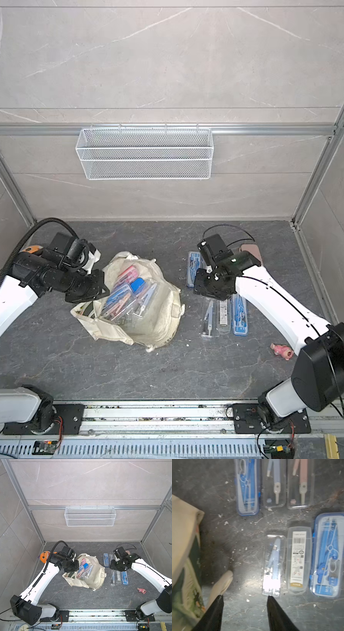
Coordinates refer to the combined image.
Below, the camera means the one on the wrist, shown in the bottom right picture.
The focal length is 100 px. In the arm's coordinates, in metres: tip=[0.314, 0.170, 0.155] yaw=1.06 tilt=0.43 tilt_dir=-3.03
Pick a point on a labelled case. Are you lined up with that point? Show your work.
Labelled case: pixel (299, 560)
Going straight down, the gripper lands at: (263, 560)
Offset right in the picture ~ 0.078 m
Offset up in the picture ~ 0.007 m
Picture right, in the arm's axes = (cos(yaw), sin(yaw)) = (cos(1.06), sin(1.06)) = (0.489, 0.872)
Picture up, in the arm's axes = (-sin(yaw), cos(yaw)) = (-0.872, 0.489)
Move = offset right * picture right + offset up * picture up = 0.078 * (0.489, 0.872) + 0.007 * (-0.872, 0.489) = (0.032, 0.071) m
Goal = tip + move = (0.314, 0.170) + (0.032, 0.071) = (0.346, 0.241) m
Distance to move = sqrt(0.032**2 + 0.071**2) = 0.078 m
Lined up (within 0.02 m)? 0.078 >= 0.02, so no
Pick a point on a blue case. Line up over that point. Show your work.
Blue case: pixel (329, 554)
Going straight down, the gripper lands at: (263, 560)
Offset right in the picture ~ 0.131 m
Offset up in the picture ~ 0.023 m
Picture right, in the arm's axes = (cos(yaw), sin(yaw)) = (cos(1.06), sin(1.06)) = (0.489, 0.872)
Picture up, in the arm's axes = (-sin(yaw), cos(yaw)) = (-0.872, 0.489)
Move = offset right * picture right + offset up * picture up = 0.131 * (0.489, 0.872) + 0.023 * (-0.872, 0.489) = (0.044, 0.125) m
Goal = tip + move = (0.314, 0.170) + (0.044, 0.125) = (0.358, 0.295) m
Distance to move = sqrt(0.044**2 + 0.125**2) = 0.133 m
Lined up already (within 0.02 m)? 0.133 >= 0.02, so no
